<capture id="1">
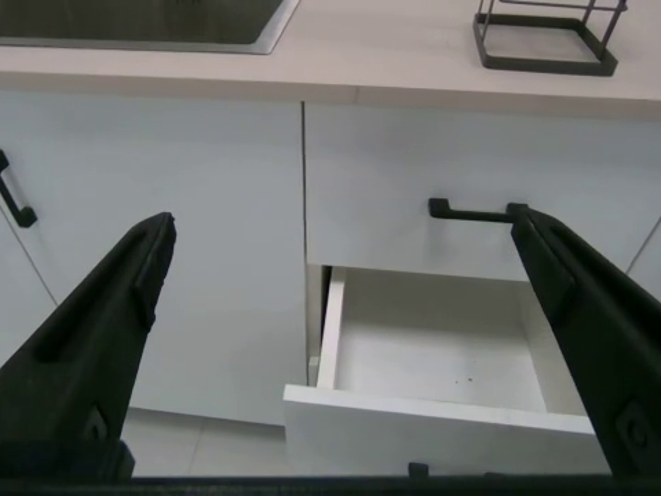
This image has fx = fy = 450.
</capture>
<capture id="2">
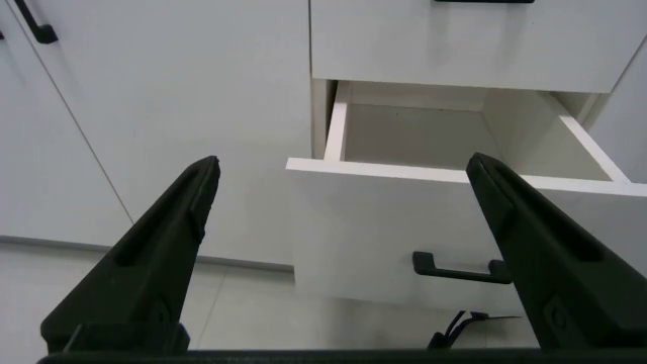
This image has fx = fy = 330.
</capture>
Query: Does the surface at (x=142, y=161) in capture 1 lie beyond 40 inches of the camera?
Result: nope
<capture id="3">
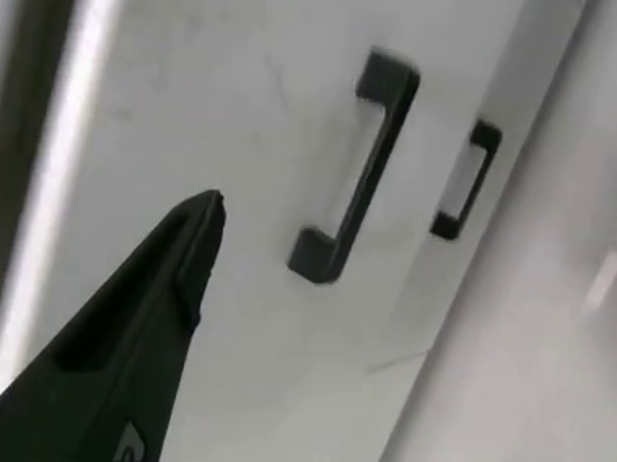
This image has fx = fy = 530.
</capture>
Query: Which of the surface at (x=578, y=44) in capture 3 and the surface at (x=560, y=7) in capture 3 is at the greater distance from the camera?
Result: The surface at (x=578, y=44) in capture 3 sits farther back.
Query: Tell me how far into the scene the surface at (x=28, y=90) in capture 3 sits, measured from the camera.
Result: About 7.4 inches from the camera.
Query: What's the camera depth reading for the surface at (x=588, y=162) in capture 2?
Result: The surface at (x=588, y=162) in capture 2 sits about 14.9 inches away.
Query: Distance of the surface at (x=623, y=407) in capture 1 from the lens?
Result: About 3.5 inches.
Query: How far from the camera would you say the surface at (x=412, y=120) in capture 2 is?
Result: About 25.9 inches.
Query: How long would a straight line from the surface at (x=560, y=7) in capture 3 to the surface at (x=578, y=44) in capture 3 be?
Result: They're about 3.3 inches apart.
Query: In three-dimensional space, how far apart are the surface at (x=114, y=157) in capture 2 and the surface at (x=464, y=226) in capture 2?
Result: Looks like 21.6 inches.
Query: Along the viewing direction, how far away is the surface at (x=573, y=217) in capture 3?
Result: Looks like 21.4 inches.
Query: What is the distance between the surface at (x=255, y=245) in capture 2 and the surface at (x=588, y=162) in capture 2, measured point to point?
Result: roughly 21.3 inches
